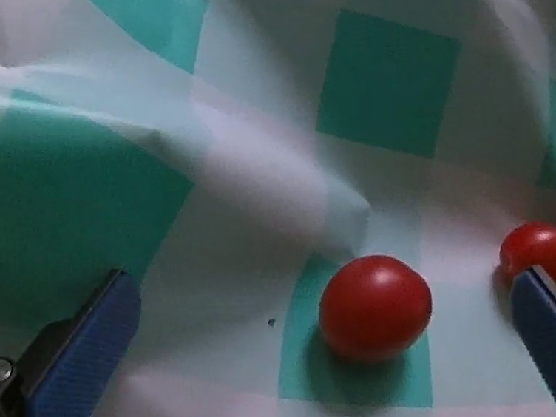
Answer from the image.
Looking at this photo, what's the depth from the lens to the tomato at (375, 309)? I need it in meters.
Maybe 0.135 m.

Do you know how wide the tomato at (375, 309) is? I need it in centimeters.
3.7 cm, roughly.

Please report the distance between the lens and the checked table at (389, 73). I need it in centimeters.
The depth is 20.0 cm.

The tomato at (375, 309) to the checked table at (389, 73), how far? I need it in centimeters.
About 10.6 cm, straight-line.

